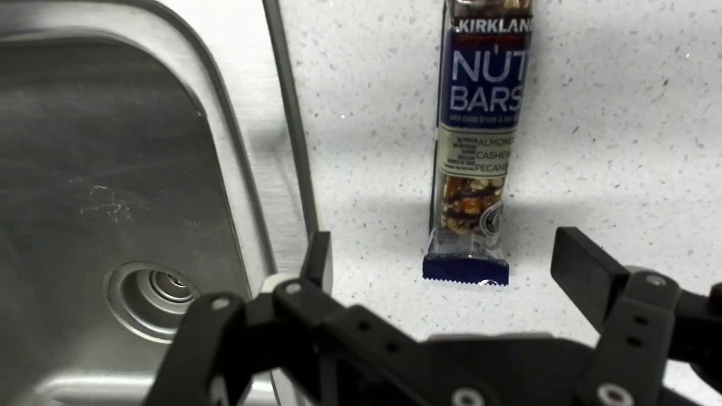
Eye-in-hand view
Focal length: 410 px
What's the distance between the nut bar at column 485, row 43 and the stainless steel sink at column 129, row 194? 35.4 cm.
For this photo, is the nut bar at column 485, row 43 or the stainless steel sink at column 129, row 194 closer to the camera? The nut bar.
